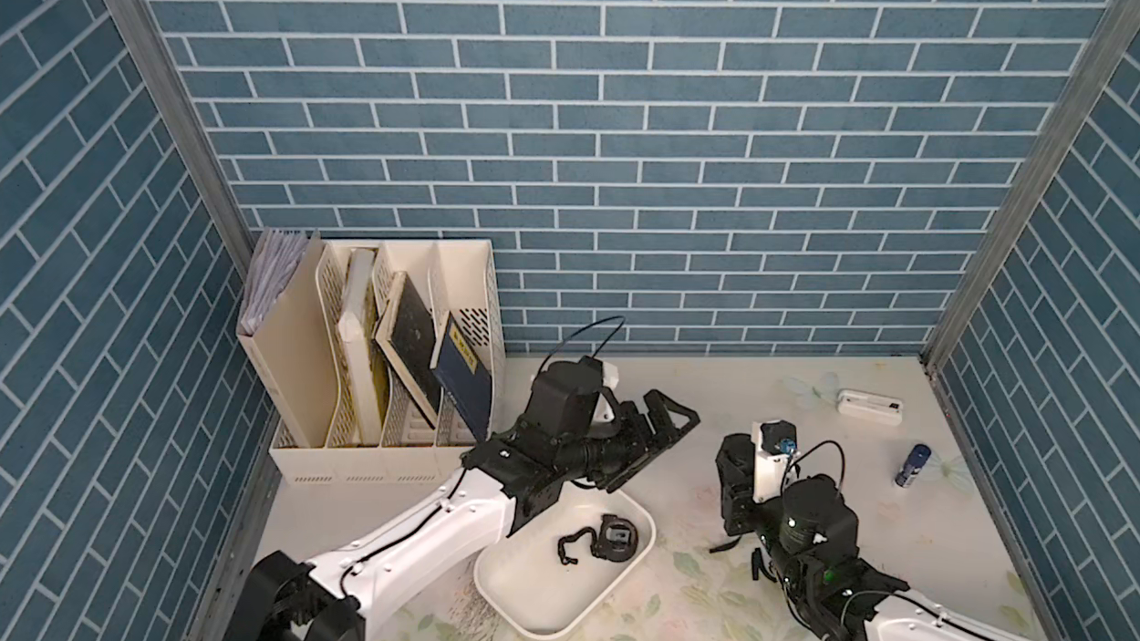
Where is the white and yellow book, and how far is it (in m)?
(357, 326), 0.895 m
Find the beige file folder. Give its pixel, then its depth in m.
(283, 325), 0.878 m
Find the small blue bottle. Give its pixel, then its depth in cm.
(920, 454), 99.2 cm
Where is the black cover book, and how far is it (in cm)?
(405, 336), 101.3 cm
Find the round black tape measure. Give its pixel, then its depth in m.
(616, 538), 0.957 m
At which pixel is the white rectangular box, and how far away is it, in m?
(888, 409), 1.139 m
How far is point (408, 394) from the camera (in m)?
1.06
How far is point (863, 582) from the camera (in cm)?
66.4
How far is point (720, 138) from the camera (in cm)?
95.2
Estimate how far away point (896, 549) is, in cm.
100.9
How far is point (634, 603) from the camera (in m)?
0.94
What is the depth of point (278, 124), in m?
0.93
